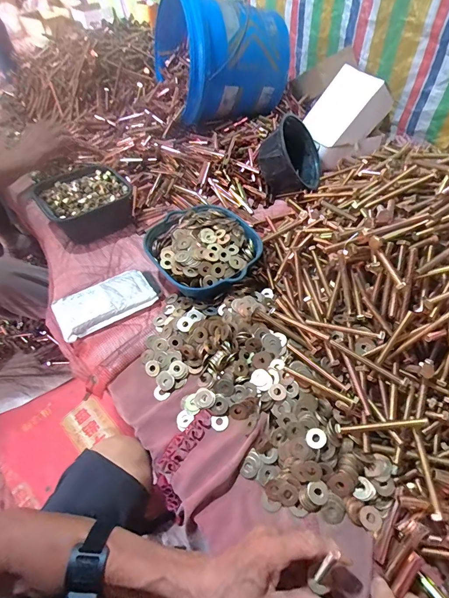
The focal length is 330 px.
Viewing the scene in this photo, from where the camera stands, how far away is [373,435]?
428mm

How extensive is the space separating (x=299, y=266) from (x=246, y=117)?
511 millimetres

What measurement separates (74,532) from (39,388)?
2.407 ft

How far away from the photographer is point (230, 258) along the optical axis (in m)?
0.56

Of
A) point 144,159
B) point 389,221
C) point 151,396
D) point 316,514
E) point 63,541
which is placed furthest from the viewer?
point 144,159

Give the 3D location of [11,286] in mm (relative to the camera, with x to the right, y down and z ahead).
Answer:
(-461, -26, 715)

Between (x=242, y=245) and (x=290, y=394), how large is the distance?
0.874 feet

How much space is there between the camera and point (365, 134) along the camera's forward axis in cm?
78.6

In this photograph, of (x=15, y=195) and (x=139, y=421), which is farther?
(x=15, y=195)

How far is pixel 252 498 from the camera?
0.42 metres

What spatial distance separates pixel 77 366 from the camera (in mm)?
533

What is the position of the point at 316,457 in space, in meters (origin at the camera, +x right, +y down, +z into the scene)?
(0.116, 0.199, 0.414)

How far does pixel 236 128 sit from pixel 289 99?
241 millimetres

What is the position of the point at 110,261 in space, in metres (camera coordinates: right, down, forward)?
(-0.223, -0.074, 0.643)

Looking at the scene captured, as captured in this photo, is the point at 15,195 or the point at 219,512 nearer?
the point at 219,512

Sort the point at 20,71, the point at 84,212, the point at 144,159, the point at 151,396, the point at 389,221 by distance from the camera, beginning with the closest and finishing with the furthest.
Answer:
the point at 389,221 → the point at 151,396 → the point at 84,212 → the point at 144,159 → the point at 20,71

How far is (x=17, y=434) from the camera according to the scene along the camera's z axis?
901 mm

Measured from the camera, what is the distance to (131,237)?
2.240 feet

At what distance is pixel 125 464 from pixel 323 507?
24.9cm

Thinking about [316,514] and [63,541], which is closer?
[63,541]

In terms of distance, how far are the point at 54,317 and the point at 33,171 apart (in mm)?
417

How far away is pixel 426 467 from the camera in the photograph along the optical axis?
371mm

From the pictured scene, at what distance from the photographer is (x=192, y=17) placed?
2.204 feet
